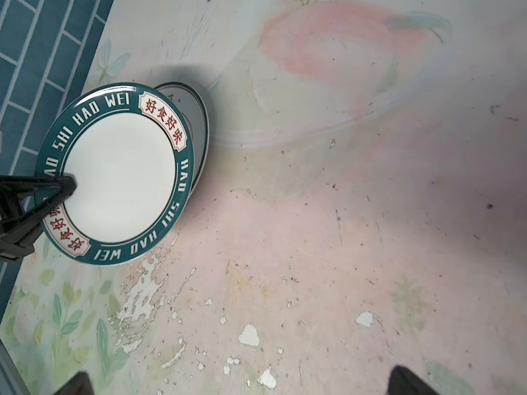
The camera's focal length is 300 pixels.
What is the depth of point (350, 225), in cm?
23.9
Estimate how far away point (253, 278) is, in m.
0.28
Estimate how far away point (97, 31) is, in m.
0.60
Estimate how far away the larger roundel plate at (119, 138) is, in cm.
28.8
